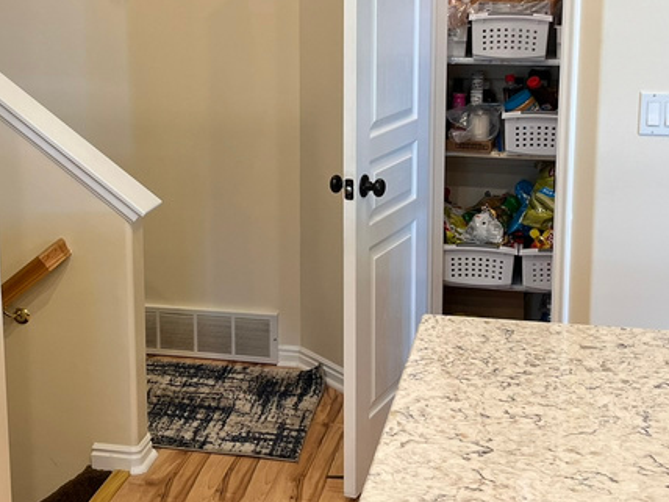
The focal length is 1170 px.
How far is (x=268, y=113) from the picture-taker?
4.36m

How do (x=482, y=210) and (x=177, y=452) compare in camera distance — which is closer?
(x=177, y=452)

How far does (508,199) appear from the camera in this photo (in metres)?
4.68

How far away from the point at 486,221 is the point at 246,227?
0.91 meters

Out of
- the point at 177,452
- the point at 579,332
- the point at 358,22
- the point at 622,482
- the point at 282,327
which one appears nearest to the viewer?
the point at 622,482

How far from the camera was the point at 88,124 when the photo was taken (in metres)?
4.54

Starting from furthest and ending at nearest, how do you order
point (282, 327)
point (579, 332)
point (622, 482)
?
1. point (282, 327)
2. point (579, 332)
3. point (622, 482)

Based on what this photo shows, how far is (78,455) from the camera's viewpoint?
358 centimetres

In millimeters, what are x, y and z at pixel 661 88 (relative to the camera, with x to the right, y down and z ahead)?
(836, -420, 3066)

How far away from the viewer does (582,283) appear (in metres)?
3.23

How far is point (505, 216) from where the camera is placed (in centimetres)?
459

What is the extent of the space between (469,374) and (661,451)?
1.10ft

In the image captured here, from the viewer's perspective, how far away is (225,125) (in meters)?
4.41

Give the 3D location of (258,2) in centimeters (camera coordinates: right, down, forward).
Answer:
(-28, -91, 425)

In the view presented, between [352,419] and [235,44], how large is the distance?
1.62 metres

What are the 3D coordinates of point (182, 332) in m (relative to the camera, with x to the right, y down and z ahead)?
(-0.60, 0.32, 4.61)

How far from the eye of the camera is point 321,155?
13.6 ft

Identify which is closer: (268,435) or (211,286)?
(268,435)

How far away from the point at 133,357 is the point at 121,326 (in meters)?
0.11

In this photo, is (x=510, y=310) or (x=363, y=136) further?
(x=510, y=310)

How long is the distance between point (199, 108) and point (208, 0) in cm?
41

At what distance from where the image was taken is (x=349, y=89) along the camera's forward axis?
3092 millimetres

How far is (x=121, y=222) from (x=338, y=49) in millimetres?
1072
